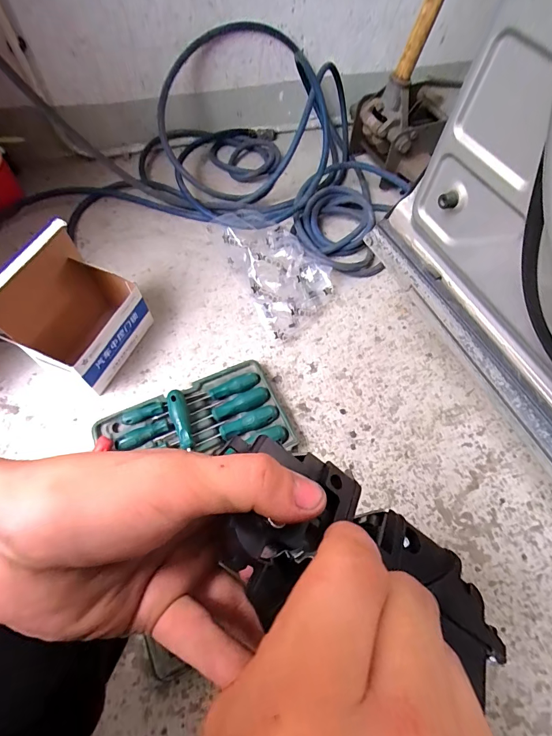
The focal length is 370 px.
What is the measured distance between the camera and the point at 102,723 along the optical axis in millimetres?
444

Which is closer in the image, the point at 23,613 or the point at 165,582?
the point at 23,613

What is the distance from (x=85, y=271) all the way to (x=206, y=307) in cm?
22.8

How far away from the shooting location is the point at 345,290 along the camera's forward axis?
2.566ft

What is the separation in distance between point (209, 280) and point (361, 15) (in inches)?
30.49

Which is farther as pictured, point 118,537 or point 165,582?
point 165,582

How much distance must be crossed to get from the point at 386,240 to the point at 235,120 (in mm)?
781

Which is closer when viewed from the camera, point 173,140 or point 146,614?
point 146,614

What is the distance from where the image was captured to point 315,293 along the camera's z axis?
0.758 metres

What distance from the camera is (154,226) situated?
0.841 m

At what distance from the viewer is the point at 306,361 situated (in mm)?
692

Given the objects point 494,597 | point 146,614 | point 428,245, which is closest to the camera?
point 146,614

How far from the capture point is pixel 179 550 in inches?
6.50

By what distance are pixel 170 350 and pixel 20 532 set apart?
58.3 cm

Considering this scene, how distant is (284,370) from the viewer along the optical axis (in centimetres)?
67.9

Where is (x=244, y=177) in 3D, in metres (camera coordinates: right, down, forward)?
(-0.078, -0.471, 0.917)

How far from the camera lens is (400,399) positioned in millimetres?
660

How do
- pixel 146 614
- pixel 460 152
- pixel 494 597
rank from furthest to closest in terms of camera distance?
pixel 494 597
pixel 460 152
pixel 146 614

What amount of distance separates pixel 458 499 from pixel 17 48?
3.582ft

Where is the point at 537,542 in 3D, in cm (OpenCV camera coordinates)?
(38.9, 25.9, 55.0)

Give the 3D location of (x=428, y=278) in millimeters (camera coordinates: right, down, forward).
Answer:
(168, -99, 405)

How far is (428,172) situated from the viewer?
368mm

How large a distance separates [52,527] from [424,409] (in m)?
0.628
